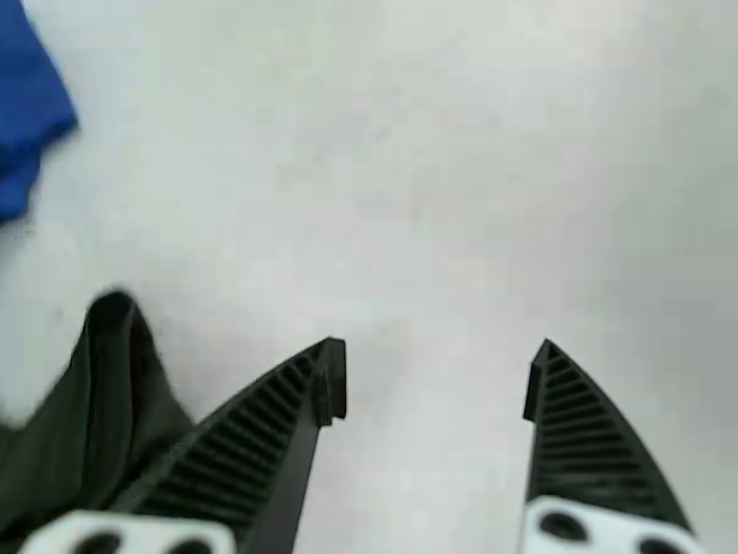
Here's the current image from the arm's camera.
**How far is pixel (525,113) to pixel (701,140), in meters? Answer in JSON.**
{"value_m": 0.054}

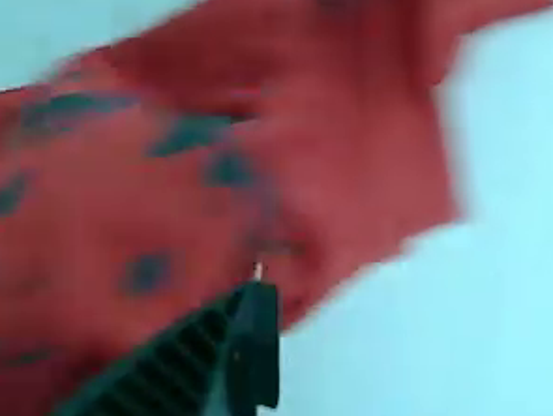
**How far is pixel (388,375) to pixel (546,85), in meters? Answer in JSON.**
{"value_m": 0.098}

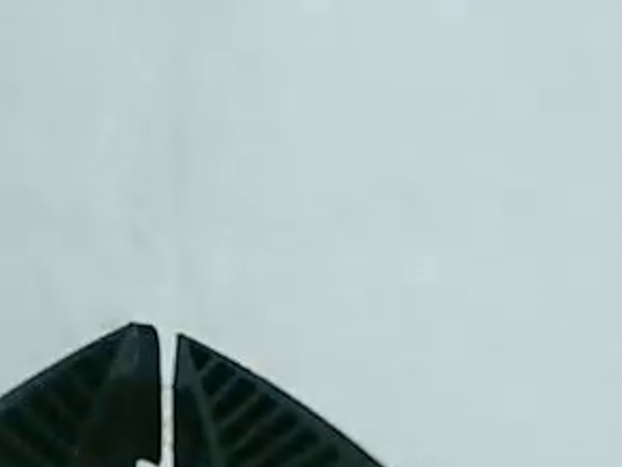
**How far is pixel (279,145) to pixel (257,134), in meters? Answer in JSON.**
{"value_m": 0.008}

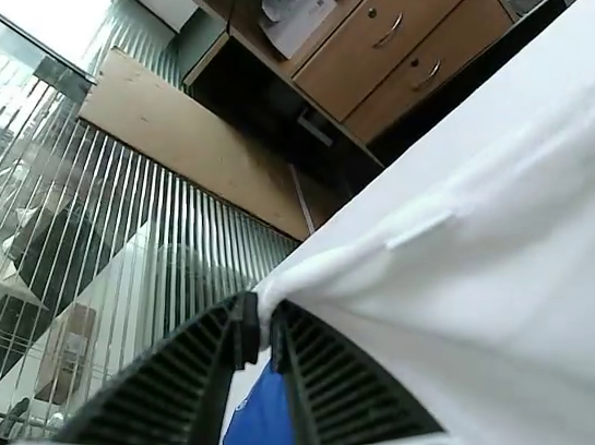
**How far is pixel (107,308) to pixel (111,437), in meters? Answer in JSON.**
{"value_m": 0.897}

